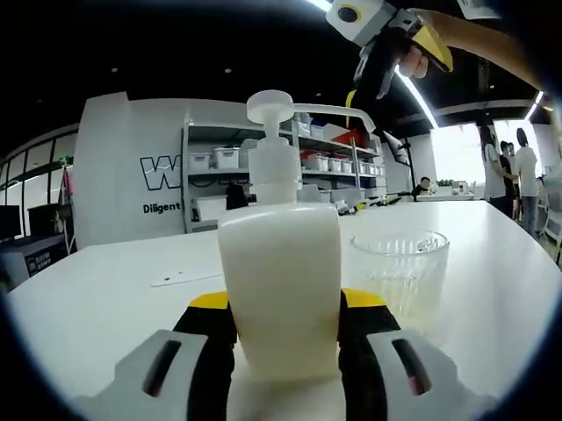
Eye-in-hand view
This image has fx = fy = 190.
* **nearer to lens (the point at (280,324) / the point at (157,167)):** The point at (280,324).
* **more distant of the point at (325,239) / the point at (332,181):** The point at (332,181).
* **the point at (405,239) camera distance:** 0.5 feet.
* **camera range to the point at (154,164):** 6.3 feet.
* **distance from camera to the point at (224,204):** 7.0 feet.
* **the point at (280,324) ↔ the point at (332,181) distance:** 12.0 feet.
